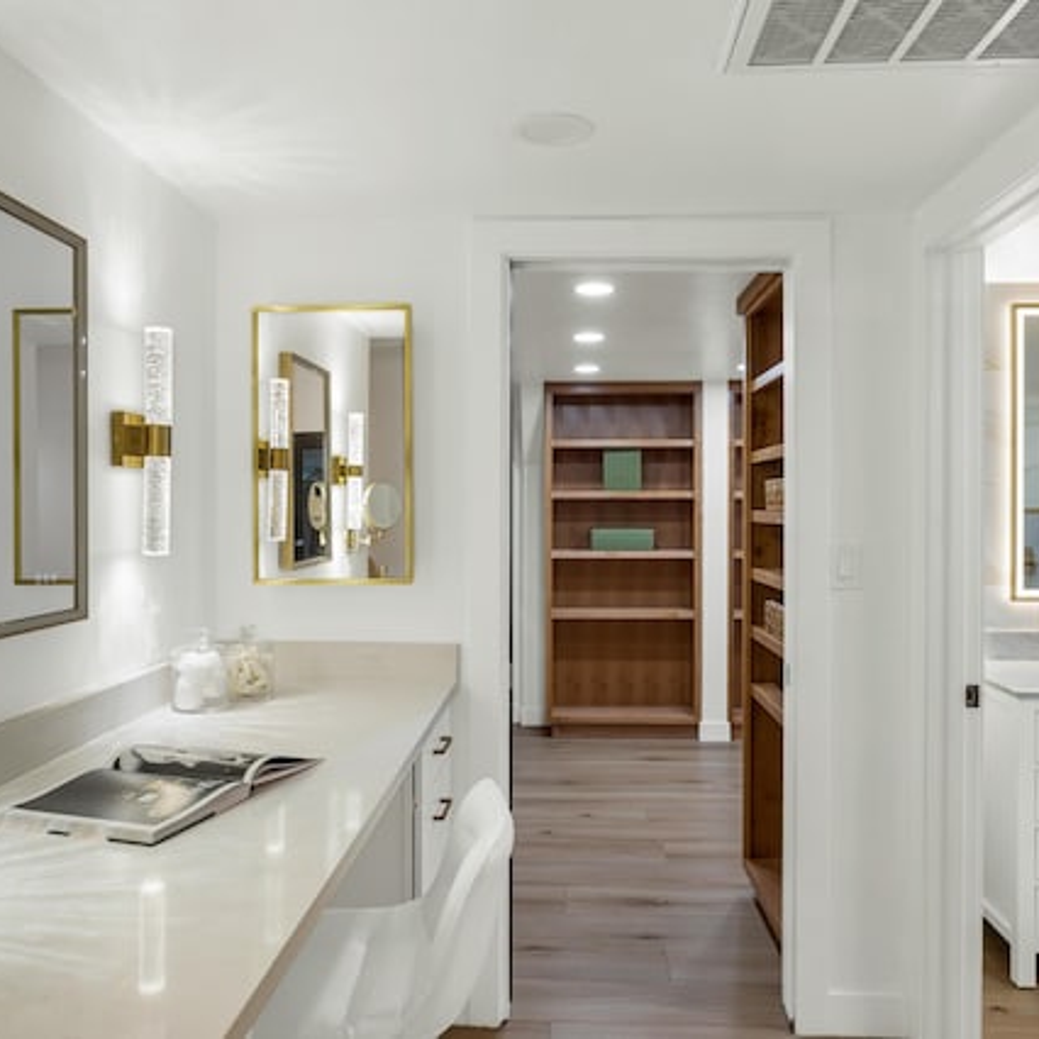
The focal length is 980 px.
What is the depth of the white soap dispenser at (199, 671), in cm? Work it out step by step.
Edges: (199, 631), (199, 712)
Physical size: about 18.9 cm
Size in the image = 712 - 631 = 81 px
Distance from the camera = focal length * physical size / size in the image = 980 * 18.9 / 81 = 228.7 cm
